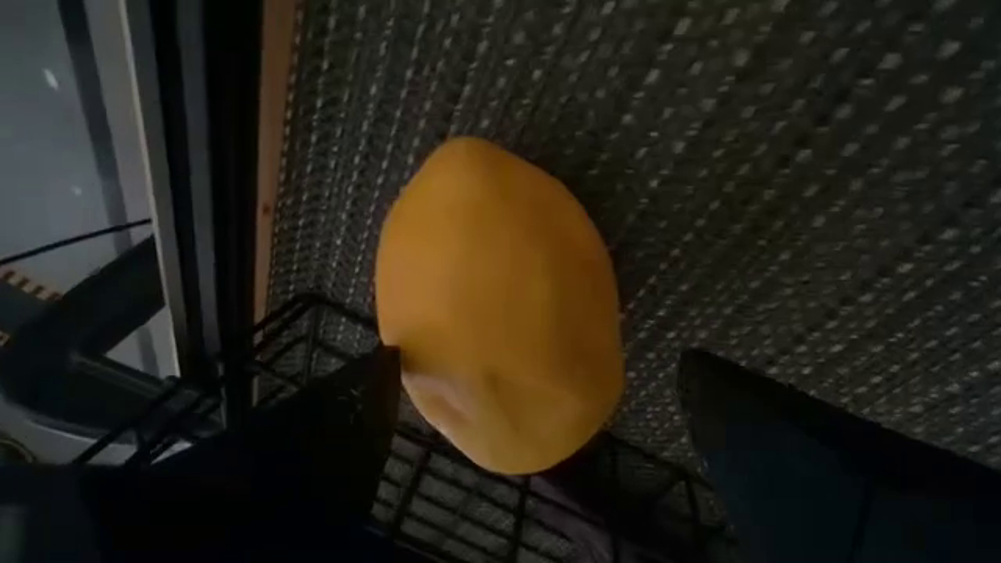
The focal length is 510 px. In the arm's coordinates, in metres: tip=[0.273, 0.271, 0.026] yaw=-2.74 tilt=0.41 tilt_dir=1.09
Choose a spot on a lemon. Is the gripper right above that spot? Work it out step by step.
Lemon: pixel (501, 305)
Where the gripper would land: (550, 374)
Offset right in the image ≈ -0.011 m
Offset up in the image ≈ 0.015 m
Image right, in the arm's axes = (cos(yaw), sin(yaw)) = (cos(-2.74), sin(-2.74)) = (-0.920, -0.391)
Image up, in the arm's axes = (-sin(yaw), cos(yaw)) = (0.391, -0.920)
Move = offset right × image right + offset up × image up = -0.011 × (-0.920, -0.391) + 0.015 × (0.391, -0.920) = (0.016, -0.009) m
Goal = tip + move = (0.273, 0.271) + (0.016, -0.009) = (0.289, 0.262) m
Distance to move = √(0.016² + (-0.009)²) = 0.018 m
Lined up (within 0.02 m)? 0.018 < 0.02, so yes
